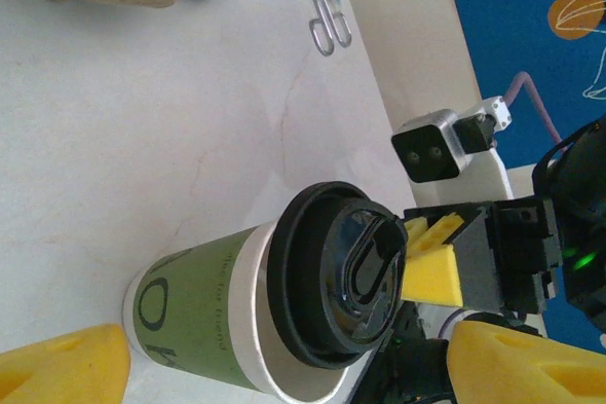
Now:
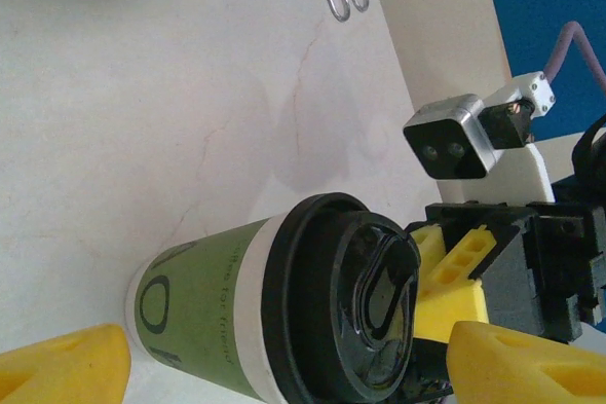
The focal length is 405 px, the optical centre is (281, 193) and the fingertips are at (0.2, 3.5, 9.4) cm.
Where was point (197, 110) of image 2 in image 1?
[193, 133]
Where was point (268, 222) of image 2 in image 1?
[259, 227]
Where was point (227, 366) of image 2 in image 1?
[220, 354]
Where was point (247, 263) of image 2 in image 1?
[239, 260]
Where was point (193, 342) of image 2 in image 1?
[189, 335]
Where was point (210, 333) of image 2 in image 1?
[205, 325]
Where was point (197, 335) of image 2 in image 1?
[193, 328]
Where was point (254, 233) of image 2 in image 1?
[247, 236]
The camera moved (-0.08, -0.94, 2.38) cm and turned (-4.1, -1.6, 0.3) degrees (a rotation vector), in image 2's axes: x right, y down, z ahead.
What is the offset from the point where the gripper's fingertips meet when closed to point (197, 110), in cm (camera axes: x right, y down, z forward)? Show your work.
Same point in image 1: (193, 133)
Lens distortion: small
Corrected for the turn = (193, 133) rotated by (4.1, 1.6, -0.3) degrees = (203, 104)
Shift in x = 203 - 197 = 6 px, too small to triangulate
Estimated depth: about 27.4 cm
Right of the camera = (x - centre x) * depth / focal length = (197 - 281) * 27.4 / 405 = -5.7 cm
Down from the camera = (y - centre y) * depth / focal length = (110 - 193) * 27.4 / 405 = -5.6 cm
Offset = (right, down, depth) - fingertips = (-5.7, -5.6, 27.4) - (0.2, 3.5, 9.4) = (-5.9, -9.1, 18.0) cm
Between the fingers? no
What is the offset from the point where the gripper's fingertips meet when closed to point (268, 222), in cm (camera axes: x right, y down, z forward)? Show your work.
Same point in image 1: (259, 227)
Lens distortion: small
Corrected for the turn = (259, 227) rotated by (4.1, 1.6, -0.3) degrees = (270, 198)
Shift in y = 198 - 222 = -24 px
Pixels from centre = 198 - 193 = 5 px
Depth = (focal length * move down - pixels from centre * move ahead) / shift = (405 * (-0.94) - 5 * 2.38) / (-24) = (-380.7 - 11.9) / (-24) = -392.6 / (-24) = 16.4 cm
Right of the camera = (x - centre x) * depth / focal length = (268 - 281) * 16.4 / 405 = -0.5 cm
Down from the camera = (y - centre y) * depth / focal length = (222 - 193) * 16.4 / 405 = 1.2 cm
Offset = (right, down, depth) - fingertips = (-0.5, 1.2, 16.4) - (0.2, 3.5, 9.4) = (-0.7, -2.3, 7.0) cm
Between the fingers? no
